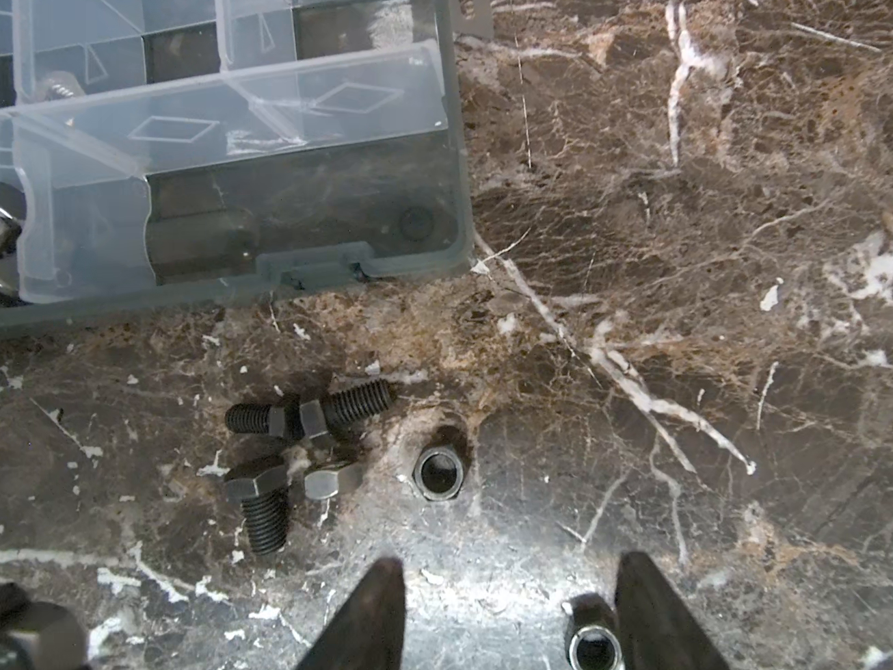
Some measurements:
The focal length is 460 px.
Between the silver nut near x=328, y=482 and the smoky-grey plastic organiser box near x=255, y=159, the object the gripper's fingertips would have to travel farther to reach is the smoky-grey plastic organiser box.
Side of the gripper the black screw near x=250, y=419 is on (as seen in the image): left
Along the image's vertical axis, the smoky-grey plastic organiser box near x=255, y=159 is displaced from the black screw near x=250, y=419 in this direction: up.
